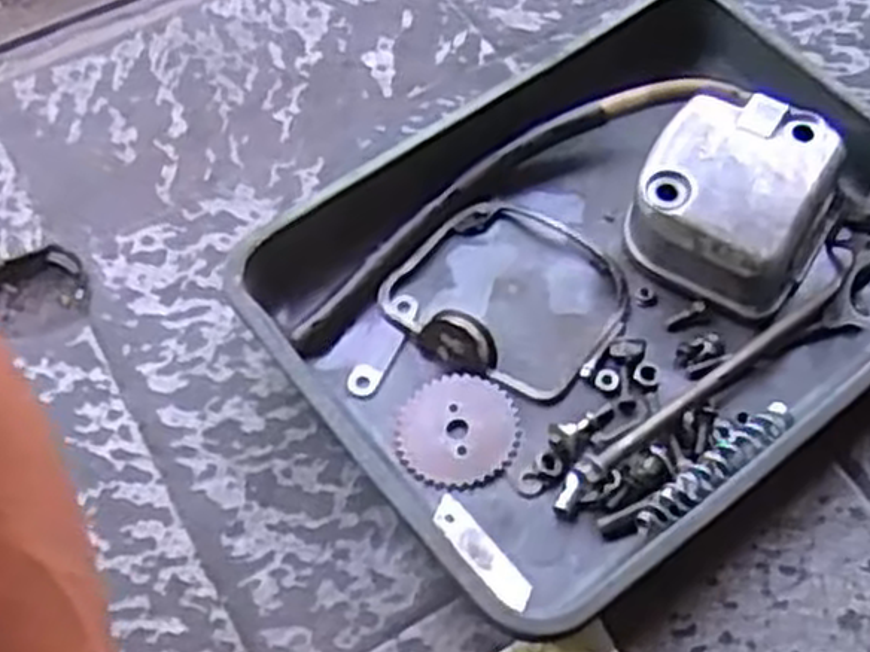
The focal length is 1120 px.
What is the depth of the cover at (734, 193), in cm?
63.7
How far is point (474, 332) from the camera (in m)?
0.627
